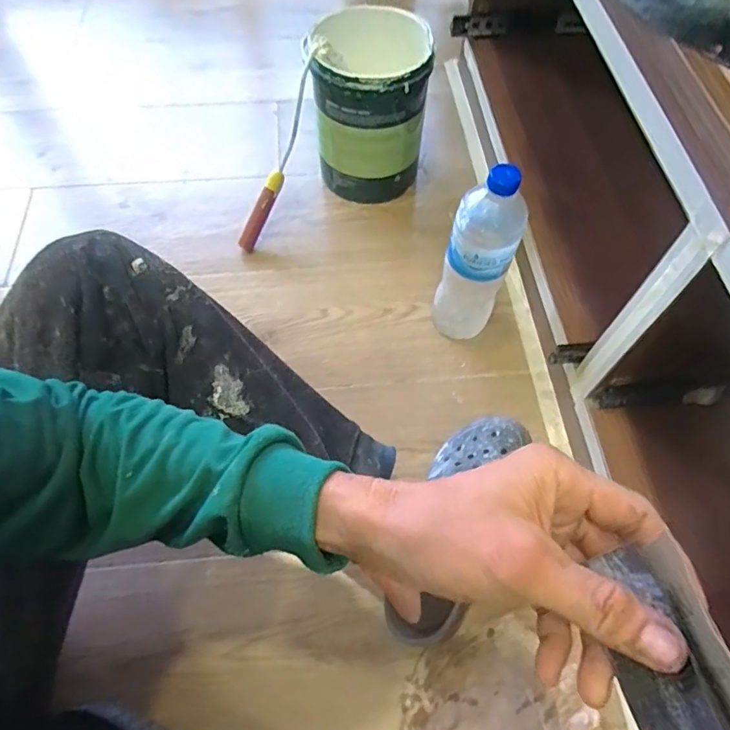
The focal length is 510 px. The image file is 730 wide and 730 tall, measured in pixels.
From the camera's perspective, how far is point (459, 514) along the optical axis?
0.217 meters

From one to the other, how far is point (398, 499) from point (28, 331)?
1.112 ft

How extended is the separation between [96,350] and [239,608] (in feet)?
1.045

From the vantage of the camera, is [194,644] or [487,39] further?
[487,39]

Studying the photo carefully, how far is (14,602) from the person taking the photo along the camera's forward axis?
36.8cm

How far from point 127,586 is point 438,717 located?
35.4cm

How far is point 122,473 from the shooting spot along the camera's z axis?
0.979ft

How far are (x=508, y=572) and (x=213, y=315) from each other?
1.212 feet

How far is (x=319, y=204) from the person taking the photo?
0.849m

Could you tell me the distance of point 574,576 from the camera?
197 mm

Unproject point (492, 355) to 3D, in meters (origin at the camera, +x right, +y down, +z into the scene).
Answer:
(0.178, -0.014, 0.715)

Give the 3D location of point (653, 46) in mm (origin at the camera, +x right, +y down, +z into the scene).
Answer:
(227, -251, 405)

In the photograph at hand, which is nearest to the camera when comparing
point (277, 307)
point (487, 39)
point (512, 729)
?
point (512, 729)

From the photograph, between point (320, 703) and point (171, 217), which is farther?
point (171, 217)

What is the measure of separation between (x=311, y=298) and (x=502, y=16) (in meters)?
0.651

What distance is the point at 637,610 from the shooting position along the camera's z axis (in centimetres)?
19.2

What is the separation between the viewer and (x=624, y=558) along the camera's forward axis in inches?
8.27

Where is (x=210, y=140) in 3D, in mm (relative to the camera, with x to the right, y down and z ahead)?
(-347, -507, 1169)

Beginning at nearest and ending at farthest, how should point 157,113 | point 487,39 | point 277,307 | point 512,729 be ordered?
point 512,729
point 277,307
point 487,39
point 157,113

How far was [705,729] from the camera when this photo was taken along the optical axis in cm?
17.7

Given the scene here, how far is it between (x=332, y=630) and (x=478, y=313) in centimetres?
41.5

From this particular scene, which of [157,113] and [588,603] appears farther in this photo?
[157,113]

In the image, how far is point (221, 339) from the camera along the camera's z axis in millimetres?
476
